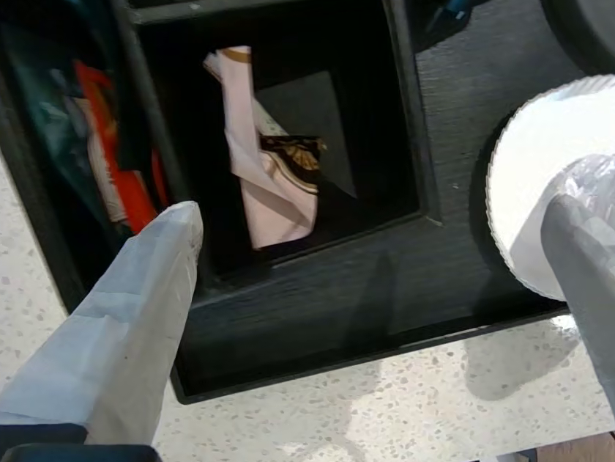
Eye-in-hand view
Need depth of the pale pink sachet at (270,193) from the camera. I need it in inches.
I'd say 5.8 inches.
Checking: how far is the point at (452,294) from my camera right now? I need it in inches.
Depth: 9.4 inches.
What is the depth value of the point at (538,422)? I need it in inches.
Somewhere near 10.4 inches.
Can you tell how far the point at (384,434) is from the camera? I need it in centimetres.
Depth: 25.8 centimetres.
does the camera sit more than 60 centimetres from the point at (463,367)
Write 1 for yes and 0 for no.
0
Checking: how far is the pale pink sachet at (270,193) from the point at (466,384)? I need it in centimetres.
Close to 17.4 centimetres.
